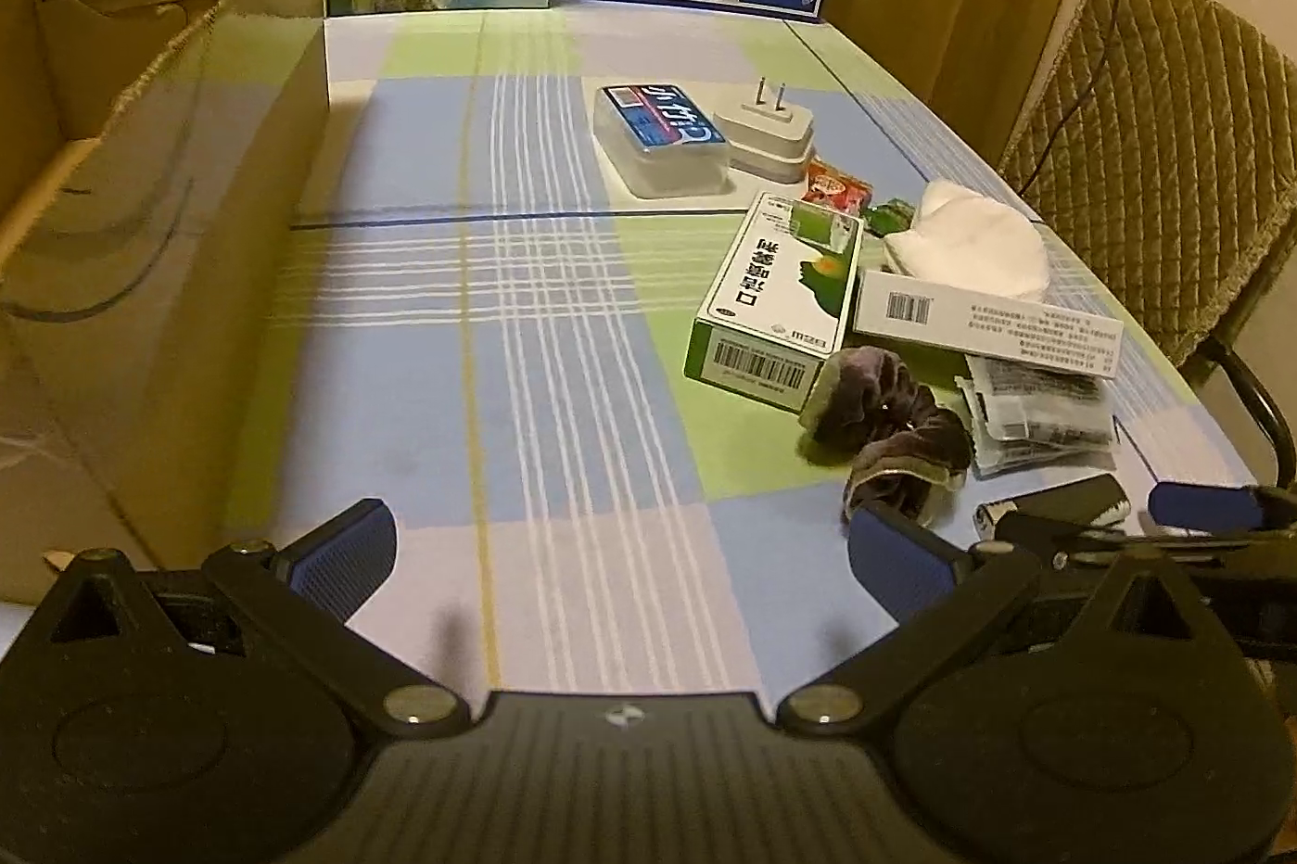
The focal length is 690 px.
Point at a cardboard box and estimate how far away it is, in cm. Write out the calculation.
Position in the image: (772, 316)
Opposite edges: (715, 277), (846, 322)
Size in pixels = √((846 − 715)² + (322 − 277)²) = 139 px
True size ≈ 5.6 cm
Depth = focal length × true size / size in pixels = 690 × 5.6 / 139 = 27.8 cm
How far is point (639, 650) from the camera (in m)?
0.187
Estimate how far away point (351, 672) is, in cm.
6.4
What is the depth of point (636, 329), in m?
0.292
